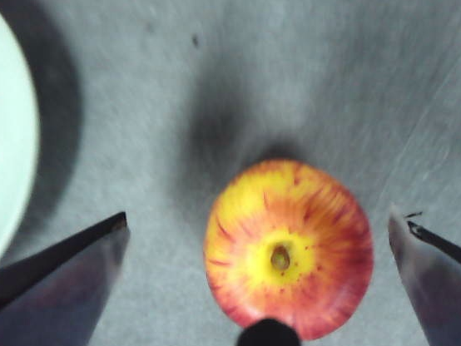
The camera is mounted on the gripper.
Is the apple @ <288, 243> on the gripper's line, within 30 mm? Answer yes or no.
Yes.

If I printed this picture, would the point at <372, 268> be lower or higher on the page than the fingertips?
The point at <372, 268> is lower in the picture.

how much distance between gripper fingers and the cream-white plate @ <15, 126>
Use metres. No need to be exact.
Around 0.13 m to the cream-white plate @ <15, 126>.

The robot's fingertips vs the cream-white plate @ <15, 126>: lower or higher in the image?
The robot's fingertips are lower in the image.

